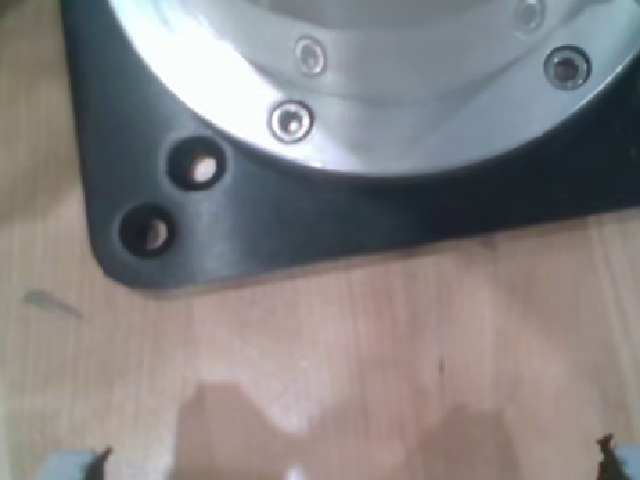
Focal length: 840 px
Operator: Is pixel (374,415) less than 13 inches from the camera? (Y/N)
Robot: Y
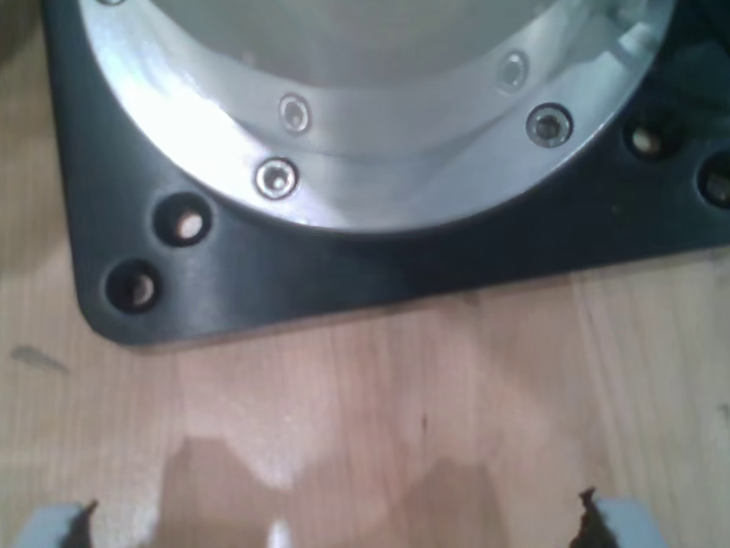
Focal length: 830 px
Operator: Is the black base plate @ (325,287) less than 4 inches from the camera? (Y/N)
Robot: N
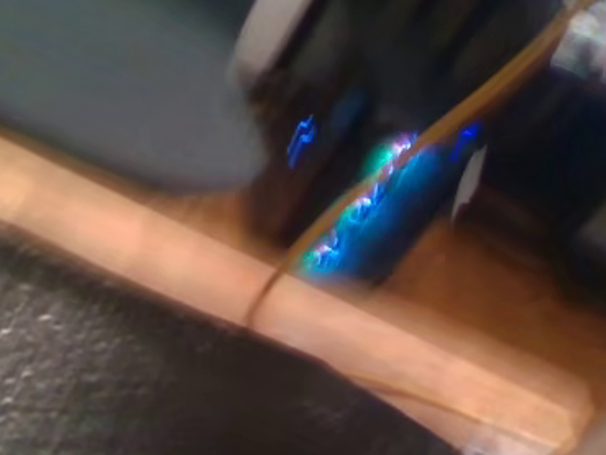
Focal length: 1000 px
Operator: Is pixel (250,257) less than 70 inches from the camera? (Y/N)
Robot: Y
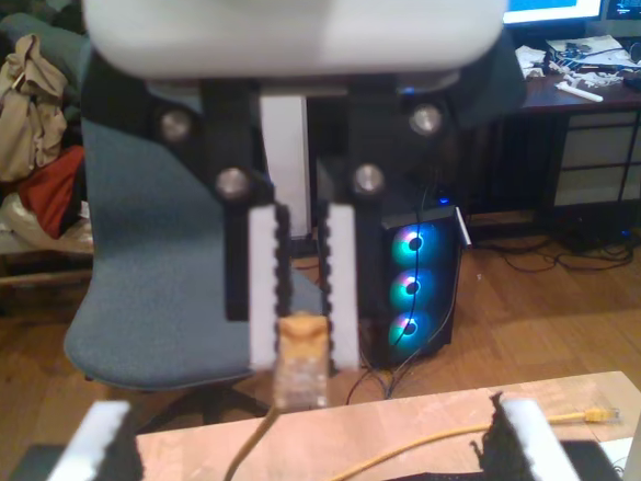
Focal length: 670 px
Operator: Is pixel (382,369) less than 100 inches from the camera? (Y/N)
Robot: Y
